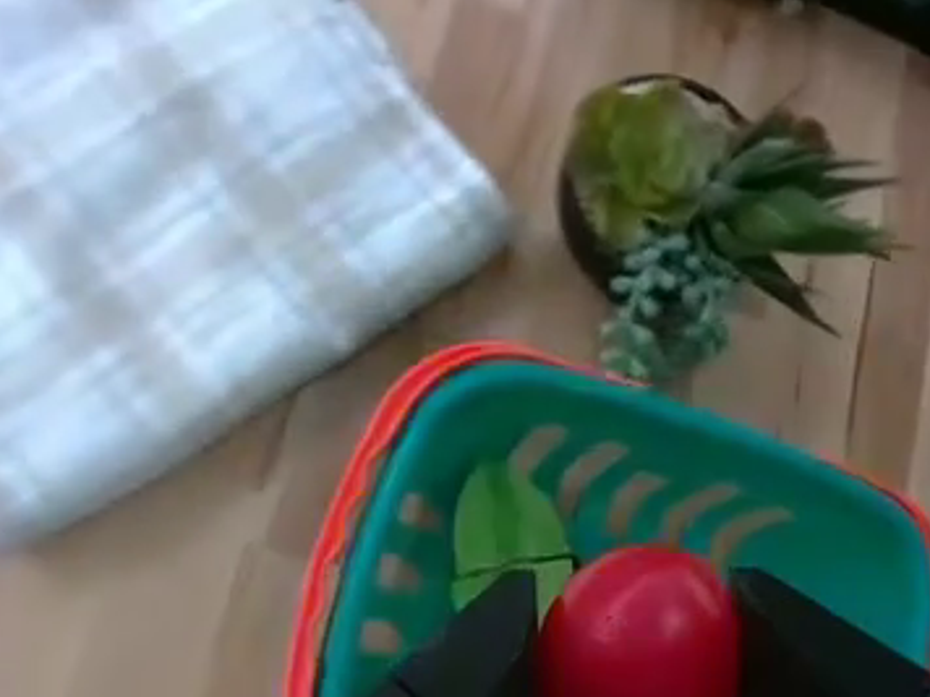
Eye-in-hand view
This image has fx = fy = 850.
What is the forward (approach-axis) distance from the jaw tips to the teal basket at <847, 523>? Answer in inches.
About 8.9 in.
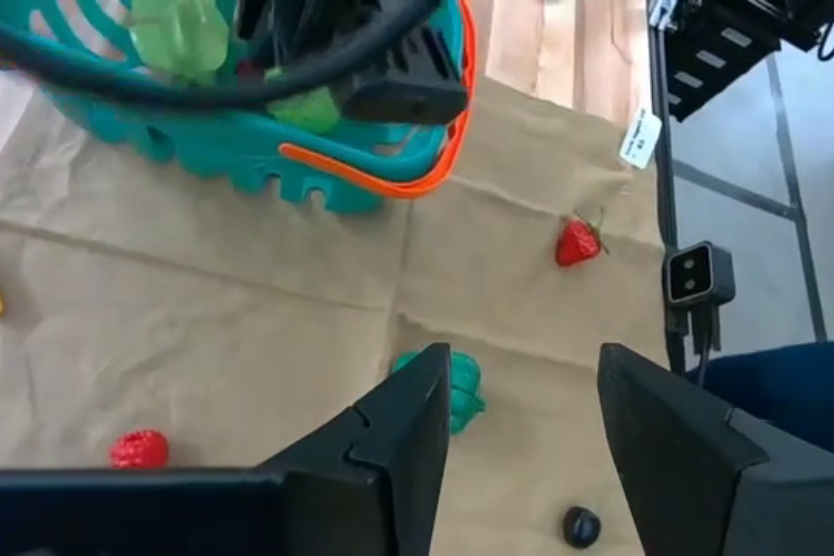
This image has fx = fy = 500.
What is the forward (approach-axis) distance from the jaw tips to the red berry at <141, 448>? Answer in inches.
About 3.8 in.
